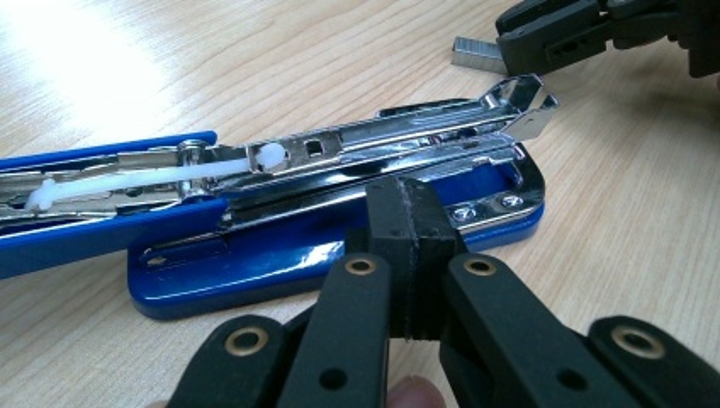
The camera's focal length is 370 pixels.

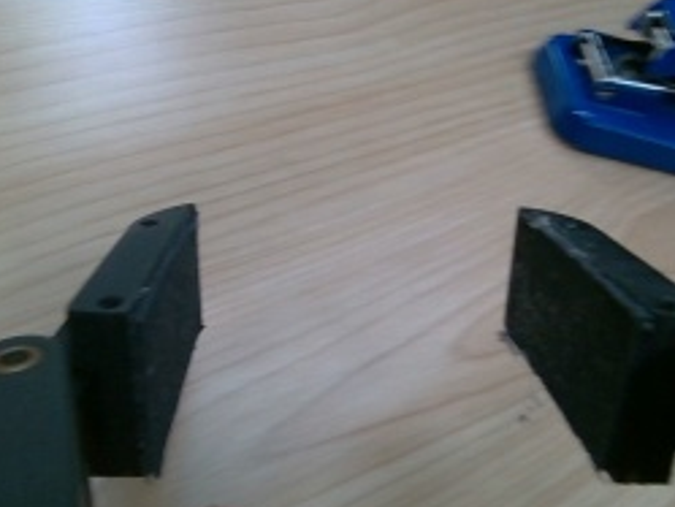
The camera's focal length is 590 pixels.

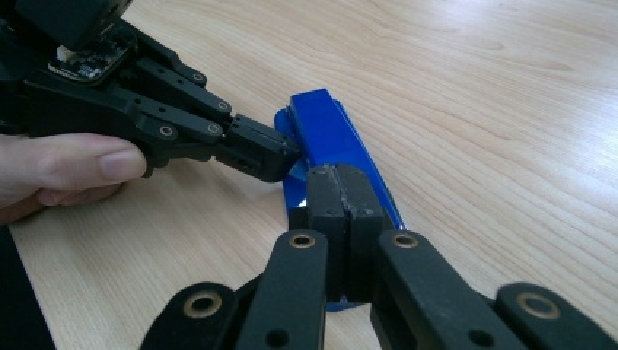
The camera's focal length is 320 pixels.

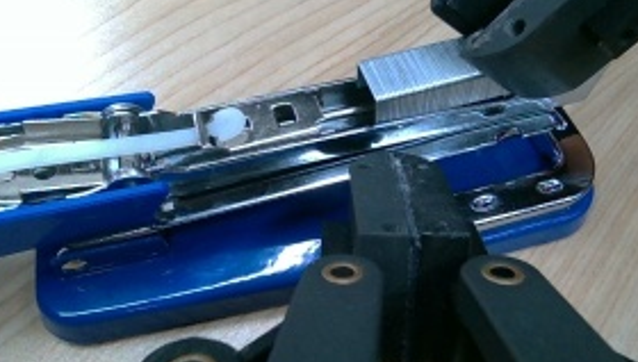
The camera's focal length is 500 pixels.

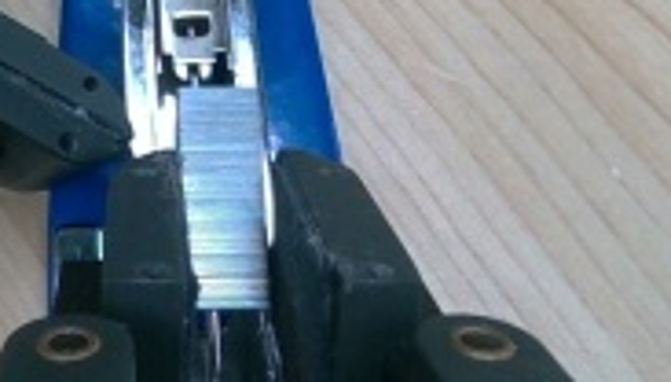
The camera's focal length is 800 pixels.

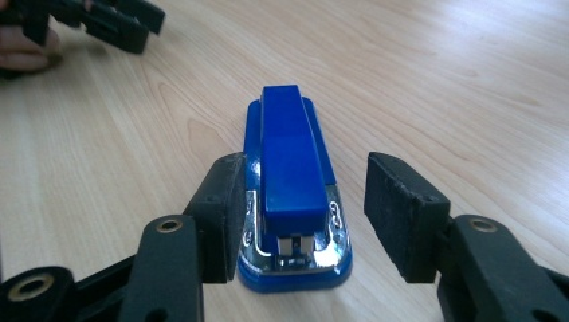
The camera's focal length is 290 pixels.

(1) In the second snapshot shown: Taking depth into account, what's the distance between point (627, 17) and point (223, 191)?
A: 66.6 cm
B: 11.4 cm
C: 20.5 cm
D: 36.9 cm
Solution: C
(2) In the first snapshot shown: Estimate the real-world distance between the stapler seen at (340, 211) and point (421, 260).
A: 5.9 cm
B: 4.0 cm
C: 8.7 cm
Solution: B
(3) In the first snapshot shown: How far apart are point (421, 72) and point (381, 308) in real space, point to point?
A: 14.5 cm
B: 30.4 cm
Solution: A
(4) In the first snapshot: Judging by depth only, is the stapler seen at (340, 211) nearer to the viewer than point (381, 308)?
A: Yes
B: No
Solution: B
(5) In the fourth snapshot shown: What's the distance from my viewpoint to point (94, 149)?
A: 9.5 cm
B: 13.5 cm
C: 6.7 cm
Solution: A
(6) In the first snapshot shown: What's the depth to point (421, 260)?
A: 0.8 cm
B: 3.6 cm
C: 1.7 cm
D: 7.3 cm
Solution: D
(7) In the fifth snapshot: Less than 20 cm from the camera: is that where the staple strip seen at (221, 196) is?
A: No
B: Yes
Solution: B
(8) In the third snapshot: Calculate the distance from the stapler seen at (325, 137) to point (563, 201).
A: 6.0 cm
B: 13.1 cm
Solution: B
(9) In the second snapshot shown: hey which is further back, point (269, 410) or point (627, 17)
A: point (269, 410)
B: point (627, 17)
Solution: B
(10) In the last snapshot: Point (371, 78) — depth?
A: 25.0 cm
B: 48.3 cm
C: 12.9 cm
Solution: A
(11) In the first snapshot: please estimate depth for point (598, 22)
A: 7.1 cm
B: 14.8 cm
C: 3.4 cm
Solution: B
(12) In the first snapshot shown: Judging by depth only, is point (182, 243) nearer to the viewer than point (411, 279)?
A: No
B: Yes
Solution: A
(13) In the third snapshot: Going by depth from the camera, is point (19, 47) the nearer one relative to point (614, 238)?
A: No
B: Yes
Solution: B
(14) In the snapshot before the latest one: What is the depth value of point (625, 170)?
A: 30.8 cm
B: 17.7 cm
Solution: B
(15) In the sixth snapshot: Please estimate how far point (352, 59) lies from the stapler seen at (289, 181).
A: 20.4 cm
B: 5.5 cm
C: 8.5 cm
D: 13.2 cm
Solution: A
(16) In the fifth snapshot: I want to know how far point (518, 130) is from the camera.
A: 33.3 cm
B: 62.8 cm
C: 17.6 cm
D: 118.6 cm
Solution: C
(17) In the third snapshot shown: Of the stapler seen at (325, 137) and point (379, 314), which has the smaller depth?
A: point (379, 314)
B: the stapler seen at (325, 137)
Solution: A
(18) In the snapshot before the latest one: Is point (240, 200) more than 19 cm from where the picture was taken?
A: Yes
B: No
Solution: B
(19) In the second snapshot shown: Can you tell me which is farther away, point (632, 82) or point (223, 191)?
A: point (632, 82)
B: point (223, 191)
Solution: A
